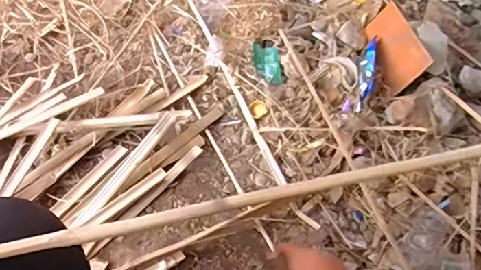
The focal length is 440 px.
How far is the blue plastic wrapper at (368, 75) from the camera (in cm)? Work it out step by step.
Endpoints: (375, 37), (358, 112)
True size ≈ 16.8 cm
Size in the image = √((375 − 358)² + (112 − 37)²) = 77 px
Distance from the camera = focal length × true size / size in the image = 440 × 16.8 / 77 = 96.0 cm
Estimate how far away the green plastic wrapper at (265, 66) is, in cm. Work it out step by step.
Endpoints: (253, 43), (282, 82)
True size ≈ 11.3 cm
Size in the image = √((282 − 253)² + (82 − 43)²) = 49 px
Distance from the camera = focal length × true size / size in the image = 440 × 11.3 / 49 = 101.5 cm
